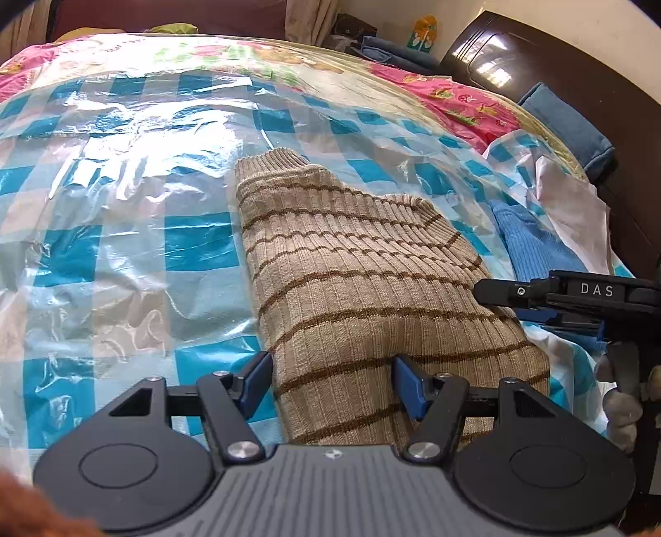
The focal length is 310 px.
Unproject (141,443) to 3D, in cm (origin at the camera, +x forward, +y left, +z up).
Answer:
(5.4, 4.4, -3.6)

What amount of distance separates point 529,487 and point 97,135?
0.438 meters

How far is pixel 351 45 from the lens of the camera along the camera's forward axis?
4.678 ft

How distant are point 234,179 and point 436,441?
27.3 centimetres

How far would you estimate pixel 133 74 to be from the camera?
0.326 metres

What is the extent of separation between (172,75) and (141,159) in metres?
0.245

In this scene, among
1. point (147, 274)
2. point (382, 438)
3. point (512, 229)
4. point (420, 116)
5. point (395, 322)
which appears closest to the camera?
point (382, 438)

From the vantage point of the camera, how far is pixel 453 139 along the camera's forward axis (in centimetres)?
61.1

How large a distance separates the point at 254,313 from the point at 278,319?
4.5 cm

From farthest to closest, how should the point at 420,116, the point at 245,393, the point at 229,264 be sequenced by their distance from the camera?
the point at 420,116 > the point at 229,264 > the point at 245,393

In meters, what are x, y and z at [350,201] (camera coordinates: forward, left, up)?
(0.240, -0.014, 0.069)

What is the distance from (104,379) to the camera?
5.42 inches

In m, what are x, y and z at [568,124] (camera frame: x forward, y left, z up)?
(0.651, -0.744, 0.515)

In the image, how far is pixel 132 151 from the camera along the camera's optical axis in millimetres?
253

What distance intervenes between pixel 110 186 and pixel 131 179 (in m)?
0.022

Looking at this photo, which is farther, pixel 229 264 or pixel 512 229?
pixel 512 229

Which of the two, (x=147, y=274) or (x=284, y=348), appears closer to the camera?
(x=284, y=348)

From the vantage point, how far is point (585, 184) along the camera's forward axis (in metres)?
0.616

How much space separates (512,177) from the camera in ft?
2.011

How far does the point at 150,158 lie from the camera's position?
25.4 cm

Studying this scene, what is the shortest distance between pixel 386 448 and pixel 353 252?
14.6cm

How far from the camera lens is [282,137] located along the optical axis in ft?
1.179

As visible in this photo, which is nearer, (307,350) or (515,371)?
(307,350)
